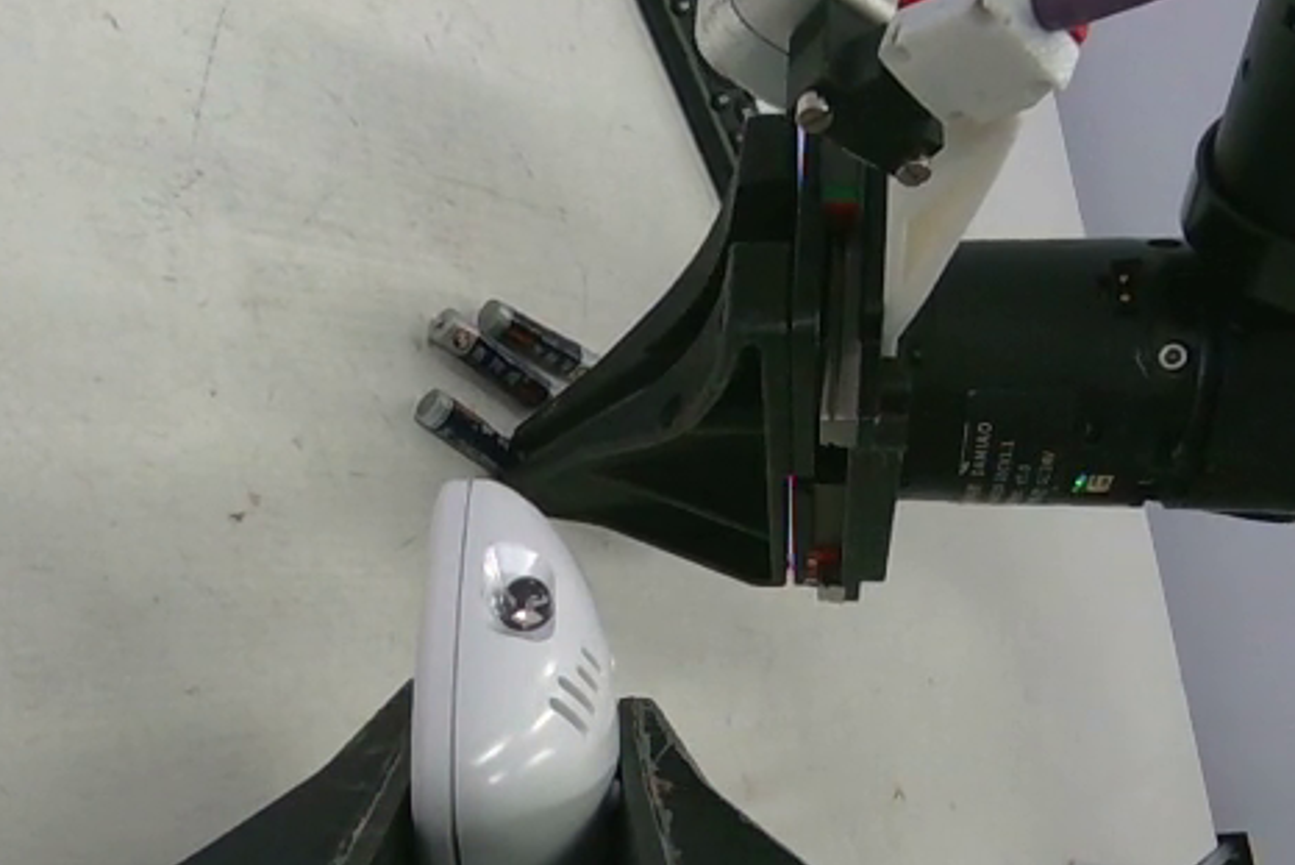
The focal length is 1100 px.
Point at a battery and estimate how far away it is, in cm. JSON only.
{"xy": [443, 415], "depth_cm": 28.7}
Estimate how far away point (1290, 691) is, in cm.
72.2
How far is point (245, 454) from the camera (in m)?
0.247
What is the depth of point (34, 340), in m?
0.217
